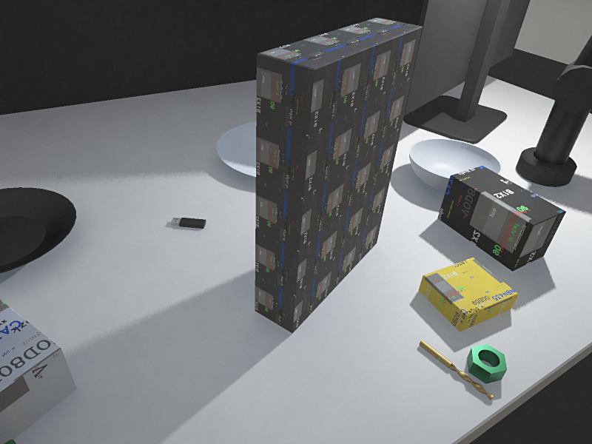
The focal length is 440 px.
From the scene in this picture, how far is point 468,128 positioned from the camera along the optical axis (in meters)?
0.932

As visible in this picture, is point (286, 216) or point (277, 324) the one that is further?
point (277, 324)

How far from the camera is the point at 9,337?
0.377m

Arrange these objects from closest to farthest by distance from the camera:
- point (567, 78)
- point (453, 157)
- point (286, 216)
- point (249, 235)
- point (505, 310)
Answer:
point (286, 216), point (505, 310), point (249, 235), point (567, 78), point (453, 157)

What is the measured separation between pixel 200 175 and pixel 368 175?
0.345 m

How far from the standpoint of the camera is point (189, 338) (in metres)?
0.460

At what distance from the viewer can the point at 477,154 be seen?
774 mm

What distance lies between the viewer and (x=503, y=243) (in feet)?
1.896

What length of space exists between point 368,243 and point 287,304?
17.1 centimetres

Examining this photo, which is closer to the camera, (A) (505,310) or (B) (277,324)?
(B) (277,324)

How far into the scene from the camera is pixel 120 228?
603 millimetres

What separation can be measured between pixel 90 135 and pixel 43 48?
0.662 feet

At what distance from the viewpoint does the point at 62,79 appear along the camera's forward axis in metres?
0.896

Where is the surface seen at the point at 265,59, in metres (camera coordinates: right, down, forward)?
(-0.023, -0.121, 0.330)

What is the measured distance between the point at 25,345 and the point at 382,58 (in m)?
0.394

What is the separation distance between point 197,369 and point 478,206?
413 millimetres

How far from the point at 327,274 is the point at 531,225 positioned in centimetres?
26.0

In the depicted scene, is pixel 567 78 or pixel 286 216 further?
pixel 567 78

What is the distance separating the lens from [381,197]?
1.800 feet

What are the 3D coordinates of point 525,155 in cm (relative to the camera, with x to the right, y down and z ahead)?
(40.5, -11.7, 78.4)

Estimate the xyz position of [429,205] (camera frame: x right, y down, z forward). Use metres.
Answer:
(0.210, -0.026, 0.697)

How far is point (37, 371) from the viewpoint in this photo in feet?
1.181

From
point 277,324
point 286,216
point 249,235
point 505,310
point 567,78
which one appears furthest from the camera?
point 567,78
